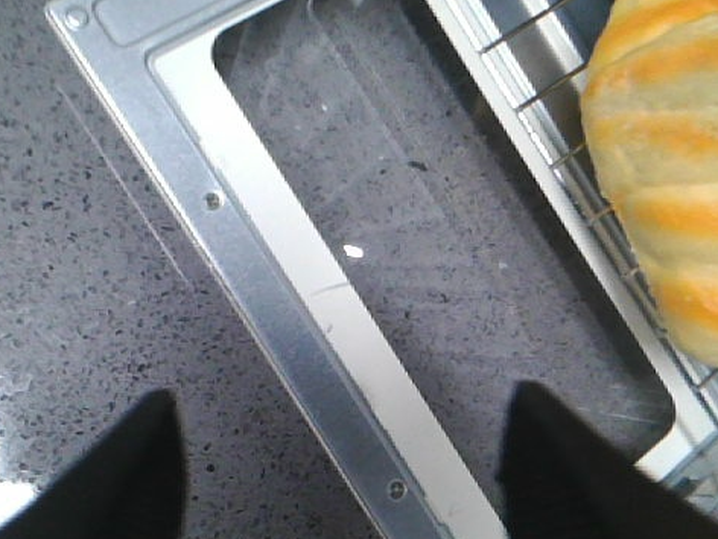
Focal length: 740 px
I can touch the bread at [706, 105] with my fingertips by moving 0.106 m right, 0.029 m up and 0.123 m forward.
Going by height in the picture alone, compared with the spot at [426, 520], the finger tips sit higher.
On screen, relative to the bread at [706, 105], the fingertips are lower.
